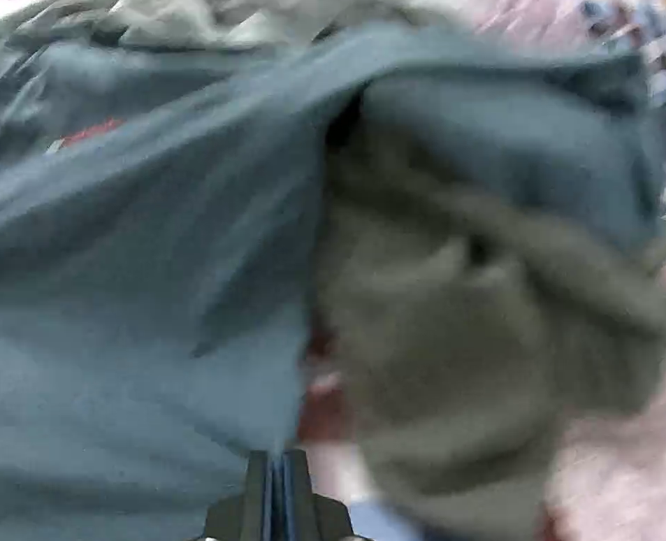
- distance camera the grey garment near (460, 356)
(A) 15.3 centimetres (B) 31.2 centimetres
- (A) 15.3 centimetres
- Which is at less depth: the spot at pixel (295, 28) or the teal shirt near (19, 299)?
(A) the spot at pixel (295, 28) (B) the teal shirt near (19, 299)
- (B) the teal shirt near (19, 299)
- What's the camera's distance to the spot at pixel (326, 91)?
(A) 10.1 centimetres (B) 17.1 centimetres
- (B) 17.1 centimetres
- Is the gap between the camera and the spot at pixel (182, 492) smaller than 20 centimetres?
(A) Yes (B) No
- (A) Yes
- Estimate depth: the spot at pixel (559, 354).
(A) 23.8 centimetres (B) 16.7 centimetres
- (B) 16.7 centimetres
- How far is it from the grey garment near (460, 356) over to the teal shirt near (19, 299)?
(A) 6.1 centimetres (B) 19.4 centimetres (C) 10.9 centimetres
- (B) 19.4 centimetres
